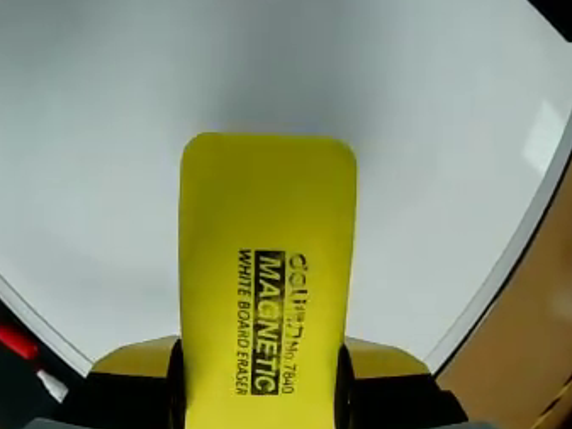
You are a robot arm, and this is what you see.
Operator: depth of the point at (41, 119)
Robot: 8.0 in
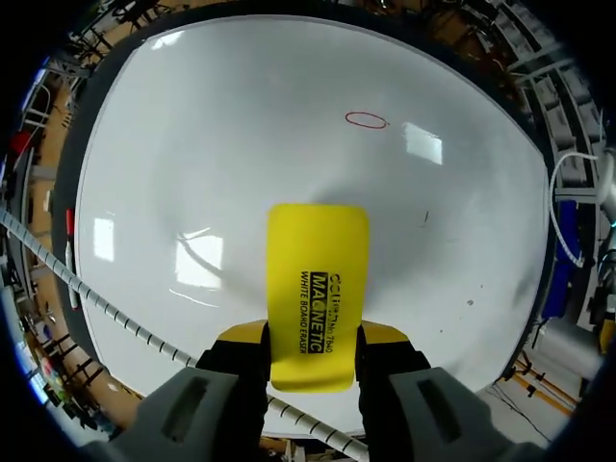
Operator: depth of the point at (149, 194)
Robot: 5.9 in
